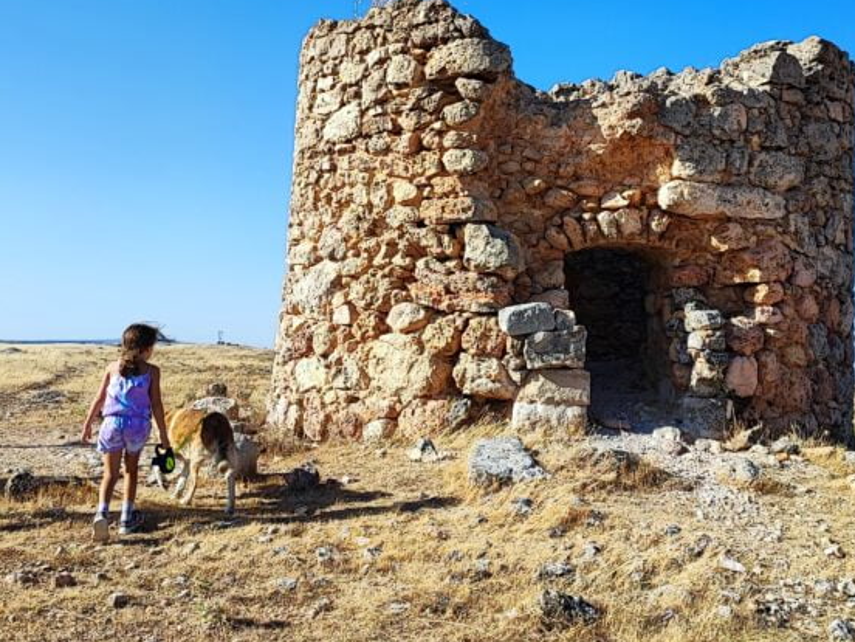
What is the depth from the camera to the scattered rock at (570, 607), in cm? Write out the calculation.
Opposite edges: (538, 603), (603, 613)
Real size parallel to the image plane ≈ 34.4 cm
Apparent size = √((603 − 538)² + (613 − 603)²) = 66 px
Focal length ≈ 900 px
Distance from the camera = focal length × real size / apparent size = 900 × 34.4 / 66 = 469.1 cm
